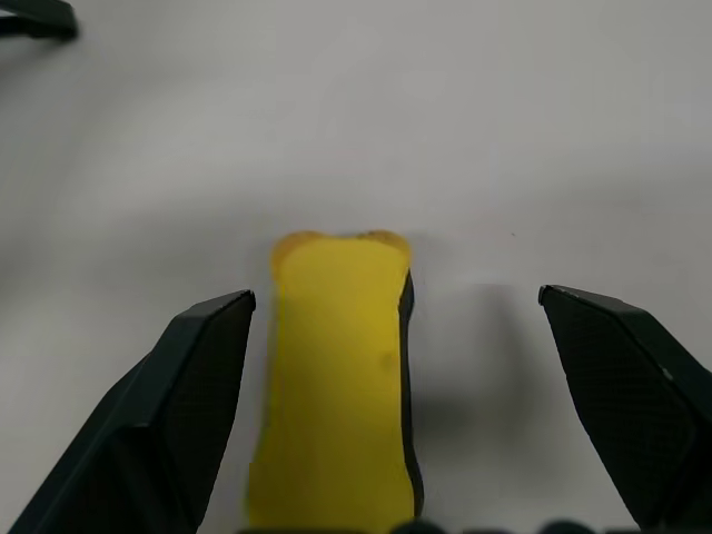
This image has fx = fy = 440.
**Which is nearer to us in this shot, the spot at pixel (256, 482) or the spot at pixel (43, 36)? Answer in a sentence.**
Between the spot at pixel (43, 36) and the spot at pixel (256, 482), the nearer to the camera turns out to be the spot at pixel (256, 482).

**What's the distance from my viewpoint to the spot at pixel (379, 481) in cm? A rough figure will do. Answer in a sentence.**
The distance between the lens and the spot at pixel (379, 481) is 9 cm.

**Tell me how far into the scene the spot at pixel (298, 514) sits, measured from the camera. Use cm. A rough figure will do. Tell me briefly.**
The depth of the spot at pixel (298, 514) is 9 cm.

**How much distance separates the camera from the spot at pixel (160, 344) in cm? A rough figure will do. Tell me briefly.**
The spot at pixel (160, 344) sits 7 cm from the camera.

**What's the length of the vector from the spot at pixel (160, 344) to the spot at pixel (298, 514) in cm? A rough figure will do. Answer in a sentence.**
In the real scene, the spot at pixel (160, 344) and the spot at pixel (298, 514) are separated by 4 cm, point to point.

**Is distance camera to the spot at pixel (376, 248) smaller than 20 cm? Write 1 for yes and 0 for no.**
1

